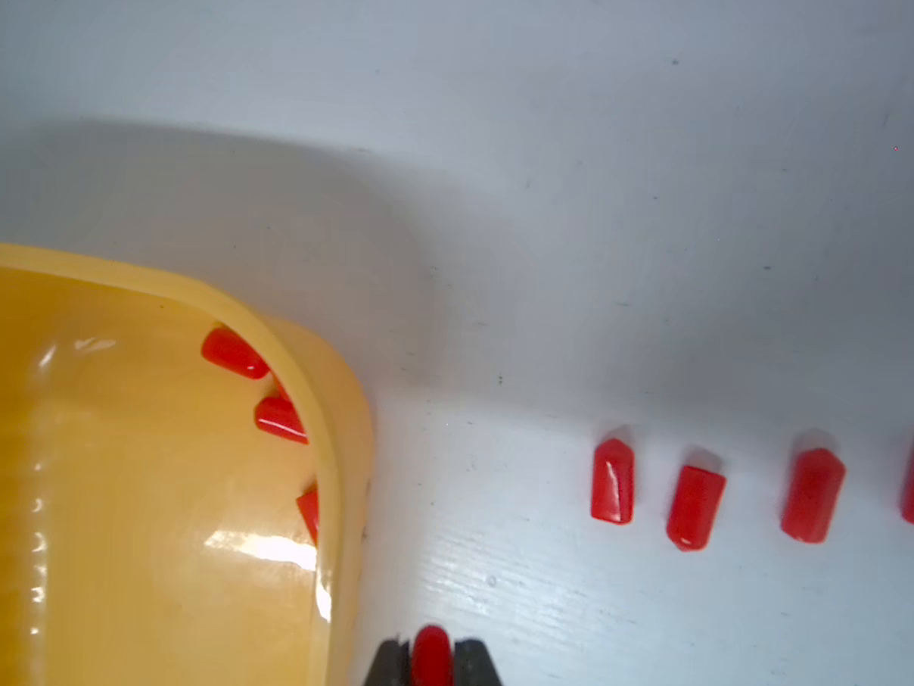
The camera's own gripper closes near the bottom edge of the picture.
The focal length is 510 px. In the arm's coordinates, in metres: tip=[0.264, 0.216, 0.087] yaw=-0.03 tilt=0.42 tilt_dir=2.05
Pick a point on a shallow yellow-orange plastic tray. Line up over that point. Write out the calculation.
Shallow yellow-orange plastic tray: pixel (77, 643)
Spot straight below the gripper: (468, 514)
Gap right in the image ≈ -0.162 m
Gap up in the image ≈ -0.066 m
Image right, in the arm's axes = (cos(yaw), sin(yaw)) = (cos(-0.03), sin(-0.03)) = (1.000, -0.030)
Image up, in the arm's axes = (-sin(yaw), cos(yaw)) = (0.030, 1.000)
Move = gap right × image right + gap up × image up = -0.162 × (1.000, -0.030) + (-0.066) × (0.030, 1.000) = (-0.164, -0.061) m
Target = tip + move = (0.264, 0.216) + (-0.164, -0.061) = (0.100, 0.155) m
Length of the move = √((-0.164)² + (-0.061)²) = 0.175 m
Already lined up (within 0.02 m)? 0.175 ≥ 0.02, so no
